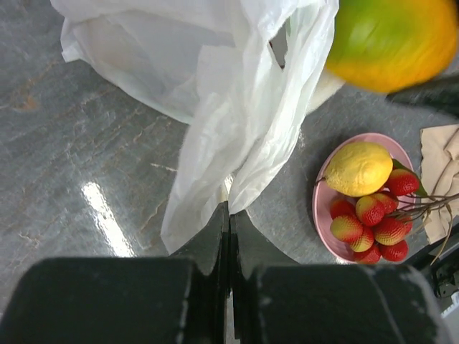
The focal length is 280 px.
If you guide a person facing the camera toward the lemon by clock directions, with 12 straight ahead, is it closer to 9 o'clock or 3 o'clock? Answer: 9 o'clock
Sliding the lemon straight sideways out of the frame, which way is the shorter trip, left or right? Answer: right
